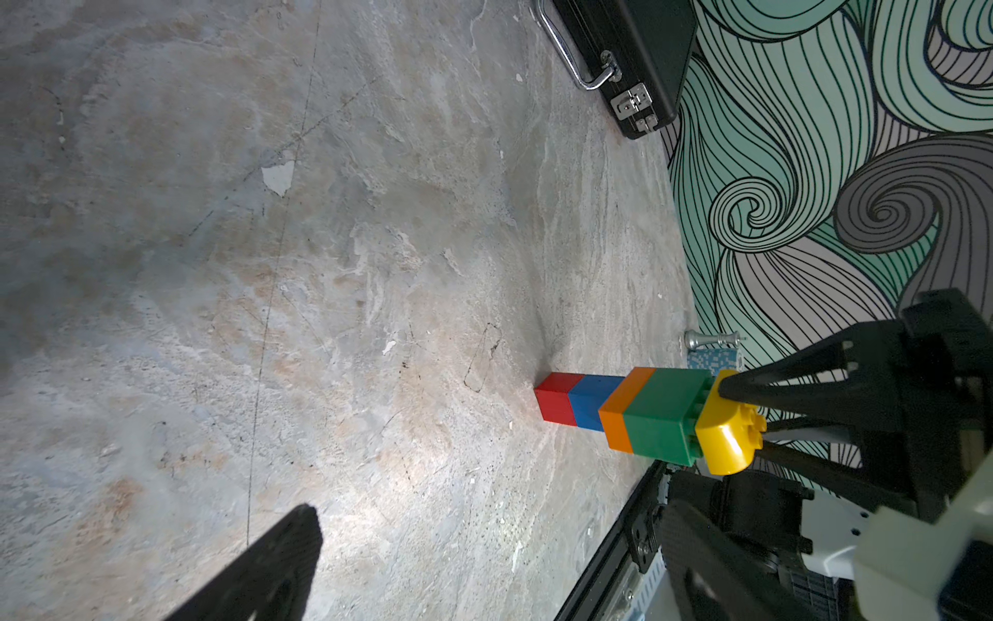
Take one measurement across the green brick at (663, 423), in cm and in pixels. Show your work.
Physical span ≈ 6.6 cm
Edge pixels: (658, 459), (673, 368)
Apparent span = √((673 − 658)² + (459 − 368)²) = 92 px
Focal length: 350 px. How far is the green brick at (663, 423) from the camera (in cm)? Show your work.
Depth = focal length × physical span ÷ apparent span = 350 × 6.6 ÷ 92 = 25.1 cm
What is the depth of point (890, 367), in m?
0.166
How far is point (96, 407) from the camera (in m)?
0.150
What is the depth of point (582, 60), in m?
0.407
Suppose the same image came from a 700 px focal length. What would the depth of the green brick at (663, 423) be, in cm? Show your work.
Depth = focal length × physical span ÷ apparent span = 700 × 6.6 ÷ 92 = 50.2 cm
